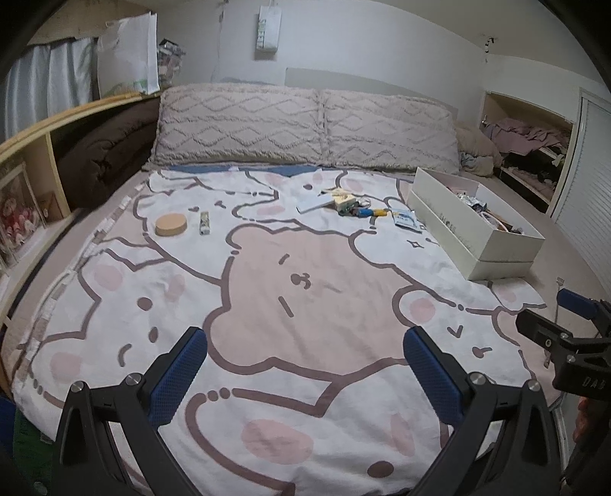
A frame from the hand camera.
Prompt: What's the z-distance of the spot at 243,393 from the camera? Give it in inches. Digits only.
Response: 7.9

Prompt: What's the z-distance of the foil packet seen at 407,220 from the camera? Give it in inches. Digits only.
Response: 19.7

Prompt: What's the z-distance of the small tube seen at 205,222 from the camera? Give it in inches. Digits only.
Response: 17.2

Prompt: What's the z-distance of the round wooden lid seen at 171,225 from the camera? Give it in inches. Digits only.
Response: 15.8

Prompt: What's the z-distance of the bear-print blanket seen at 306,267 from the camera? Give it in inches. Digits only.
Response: 14.4

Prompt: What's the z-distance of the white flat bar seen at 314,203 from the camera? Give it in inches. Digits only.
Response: 20.4

